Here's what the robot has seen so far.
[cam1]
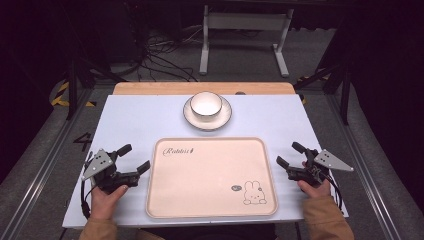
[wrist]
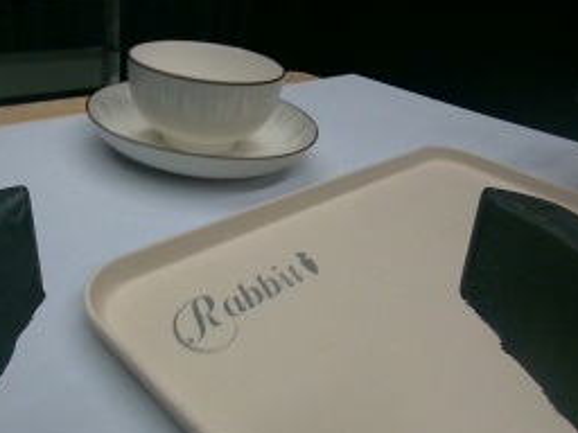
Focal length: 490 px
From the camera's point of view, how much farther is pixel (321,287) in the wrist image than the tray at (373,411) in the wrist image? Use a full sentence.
Behind the tray at (373,411) in the wrist image, at a greater camera distance, sits pixel (321,287) in the wrist image, by 6.5 centimeters.

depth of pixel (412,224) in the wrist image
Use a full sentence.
From where the picture was taken, pixel (412,224) in the wrist image is about 34.6 centimeters away.

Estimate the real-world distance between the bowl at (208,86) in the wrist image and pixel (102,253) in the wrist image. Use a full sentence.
The segment joining the bowl at (208,86) in the wrist image and pixel (102,253) in the wrist image has a length of 12.9 centimeters.

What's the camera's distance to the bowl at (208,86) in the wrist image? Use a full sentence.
The bowl at (208,86) in the wrist image is at a depth of 31.1 centimeters.

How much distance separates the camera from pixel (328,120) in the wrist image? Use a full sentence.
In camera coordinates, pixel (328,120) in the wrist image has a depth of 53.3 centimeters.

